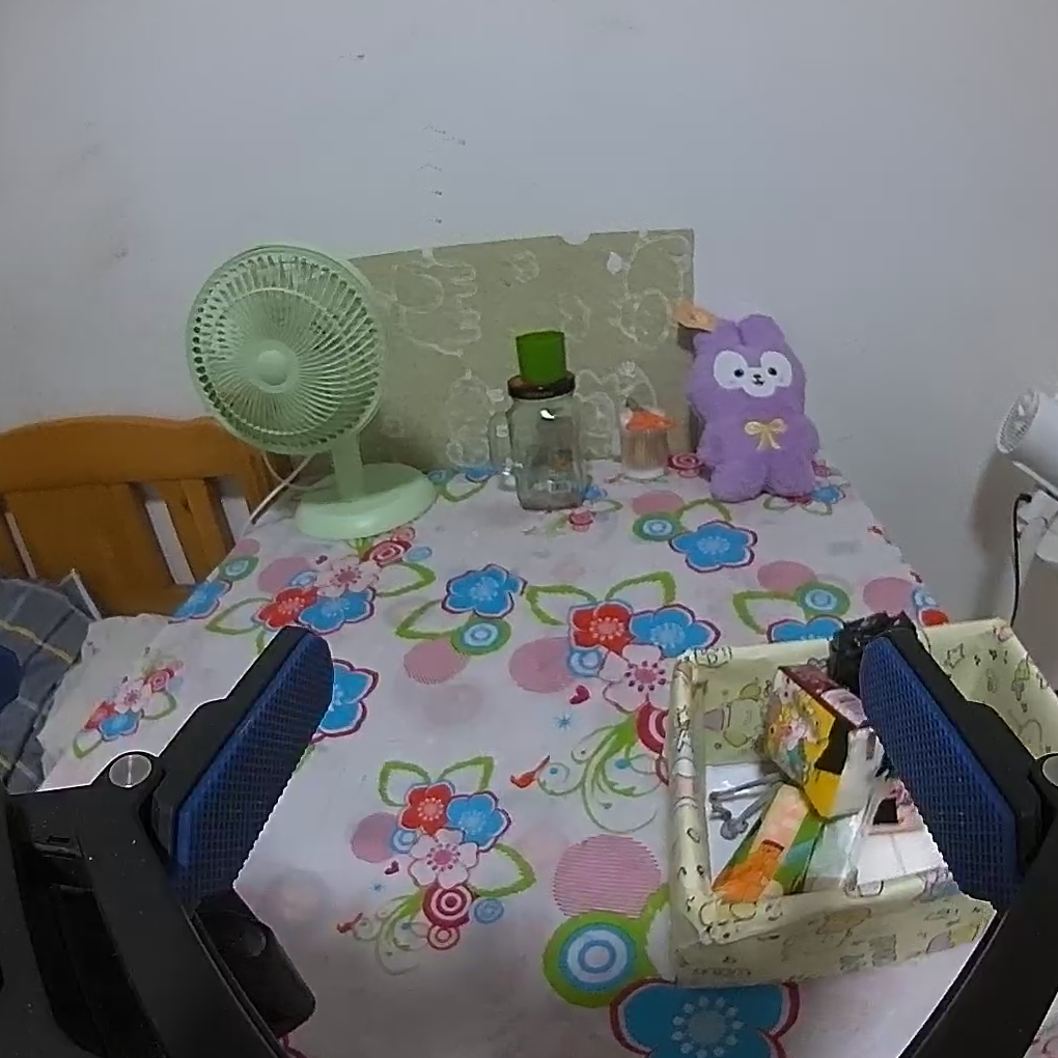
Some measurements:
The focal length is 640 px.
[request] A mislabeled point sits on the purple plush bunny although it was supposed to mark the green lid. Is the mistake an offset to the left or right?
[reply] right
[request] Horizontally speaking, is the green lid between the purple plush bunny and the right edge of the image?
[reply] no
